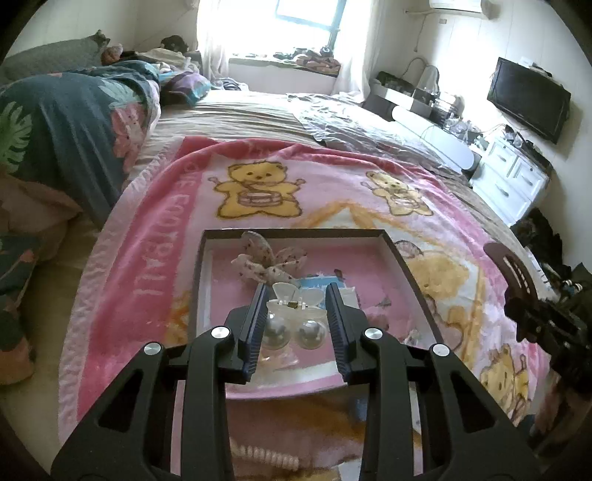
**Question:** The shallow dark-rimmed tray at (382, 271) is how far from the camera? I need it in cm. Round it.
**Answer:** 35cm

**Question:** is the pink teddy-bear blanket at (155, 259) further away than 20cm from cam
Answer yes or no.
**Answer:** yes

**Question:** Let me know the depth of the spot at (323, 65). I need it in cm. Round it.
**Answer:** 214cm

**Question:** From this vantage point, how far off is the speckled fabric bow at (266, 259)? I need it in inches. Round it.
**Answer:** 12in

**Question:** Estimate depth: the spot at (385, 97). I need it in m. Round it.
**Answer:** 2.10m

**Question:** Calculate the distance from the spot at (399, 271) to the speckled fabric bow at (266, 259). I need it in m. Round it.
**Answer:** 0.21m

